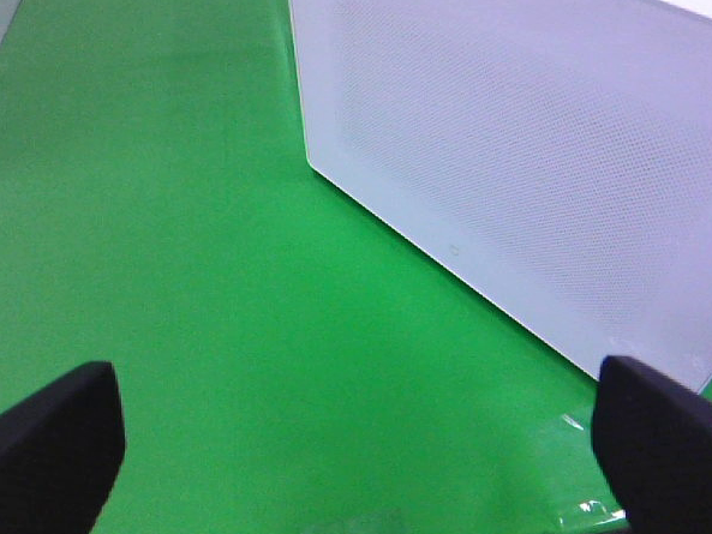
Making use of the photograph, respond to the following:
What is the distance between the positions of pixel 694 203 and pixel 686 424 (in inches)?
8.32

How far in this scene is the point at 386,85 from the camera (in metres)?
0.40

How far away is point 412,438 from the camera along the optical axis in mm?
379

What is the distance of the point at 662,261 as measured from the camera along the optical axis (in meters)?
0.30

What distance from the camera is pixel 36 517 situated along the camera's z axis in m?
0.09

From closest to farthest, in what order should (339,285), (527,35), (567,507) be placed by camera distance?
(527,35)
(567,507)
(339,285)

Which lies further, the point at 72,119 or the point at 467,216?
the point at 72,119

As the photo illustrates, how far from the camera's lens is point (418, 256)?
1.577 ft

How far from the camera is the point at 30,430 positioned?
0.09m

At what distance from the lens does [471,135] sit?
1.179ft

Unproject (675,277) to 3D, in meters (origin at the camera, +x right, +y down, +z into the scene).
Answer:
(0.161, 0.005, 0.300)

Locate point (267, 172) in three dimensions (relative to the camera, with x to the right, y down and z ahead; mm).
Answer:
(-84, -90, 560)

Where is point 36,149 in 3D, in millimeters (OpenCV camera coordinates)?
(-320, -118, 598)

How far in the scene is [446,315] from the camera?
1.447 feet

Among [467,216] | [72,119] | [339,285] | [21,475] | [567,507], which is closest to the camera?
[21,475]

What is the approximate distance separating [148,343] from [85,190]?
0.20m

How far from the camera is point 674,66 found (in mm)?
244

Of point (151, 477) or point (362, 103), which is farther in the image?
point (362, 103)

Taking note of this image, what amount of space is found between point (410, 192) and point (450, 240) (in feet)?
0.16

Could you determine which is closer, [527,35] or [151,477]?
[527,35]

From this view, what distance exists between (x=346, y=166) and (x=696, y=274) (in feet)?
0.95

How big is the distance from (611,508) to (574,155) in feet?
0.67

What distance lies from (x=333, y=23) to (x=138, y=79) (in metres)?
0.36
